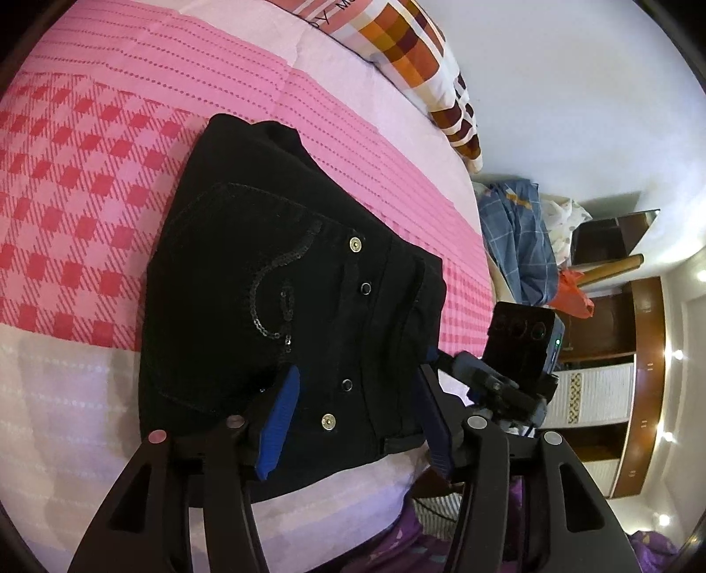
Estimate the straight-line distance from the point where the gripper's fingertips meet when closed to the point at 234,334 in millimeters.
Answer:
69

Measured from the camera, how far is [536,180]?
33.26 inches

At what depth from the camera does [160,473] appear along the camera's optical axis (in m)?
0.047

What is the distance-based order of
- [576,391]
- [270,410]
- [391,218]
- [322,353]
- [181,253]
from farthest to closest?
[576,391] > [391,218] > [322,353] > [181,253] > [270,410]

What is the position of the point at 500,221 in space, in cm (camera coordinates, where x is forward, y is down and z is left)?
(80.5, -26.0, -50.2)

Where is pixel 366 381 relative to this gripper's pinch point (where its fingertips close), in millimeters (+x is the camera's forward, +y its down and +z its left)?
(82, 34, -11)

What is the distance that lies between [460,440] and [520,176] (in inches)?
43.69

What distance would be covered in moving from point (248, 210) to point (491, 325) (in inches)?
10.39

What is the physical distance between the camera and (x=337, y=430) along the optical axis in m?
0.187

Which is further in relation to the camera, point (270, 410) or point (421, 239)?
point (421, 239)

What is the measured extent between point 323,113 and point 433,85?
1.023 feet

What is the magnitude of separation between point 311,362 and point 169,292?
10.1 centimetres

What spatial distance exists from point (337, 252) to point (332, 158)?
11.2cm

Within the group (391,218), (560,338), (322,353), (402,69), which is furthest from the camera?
(402,69)

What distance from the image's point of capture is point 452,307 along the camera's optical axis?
41.7 centimetres

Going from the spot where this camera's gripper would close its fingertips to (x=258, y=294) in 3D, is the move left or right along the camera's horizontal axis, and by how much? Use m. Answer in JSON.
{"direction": "left", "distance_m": 0.056}

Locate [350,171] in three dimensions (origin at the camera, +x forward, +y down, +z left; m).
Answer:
(0.261, -0.131, 0.003)

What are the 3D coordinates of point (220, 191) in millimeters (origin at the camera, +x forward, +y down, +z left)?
(135, -62, 77)

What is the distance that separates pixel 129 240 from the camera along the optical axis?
0.362 feet

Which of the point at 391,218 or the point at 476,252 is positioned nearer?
the point at 391,218

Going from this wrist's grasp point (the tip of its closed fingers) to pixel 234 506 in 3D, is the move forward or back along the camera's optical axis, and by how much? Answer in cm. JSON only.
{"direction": "back", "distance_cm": 8.7}

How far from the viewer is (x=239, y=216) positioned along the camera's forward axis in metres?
0.144

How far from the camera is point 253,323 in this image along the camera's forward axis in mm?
151

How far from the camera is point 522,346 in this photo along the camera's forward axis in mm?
224

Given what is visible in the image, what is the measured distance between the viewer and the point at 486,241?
793 millimetres

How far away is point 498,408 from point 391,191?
27.3 cm
